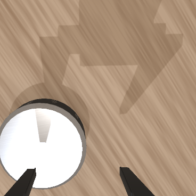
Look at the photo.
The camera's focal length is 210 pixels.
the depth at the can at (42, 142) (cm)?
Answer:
18.8 cm
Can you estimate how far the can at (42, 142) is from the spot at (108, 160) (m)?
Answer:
0.082 m
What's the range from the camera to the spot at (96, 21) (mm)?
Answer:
210 mm
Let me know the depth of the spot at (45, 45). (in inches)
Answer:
8.2 in
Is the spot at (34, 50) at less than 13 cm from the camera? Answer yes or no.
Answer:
No
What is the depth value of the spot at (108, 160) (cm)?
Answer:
23.4 cm
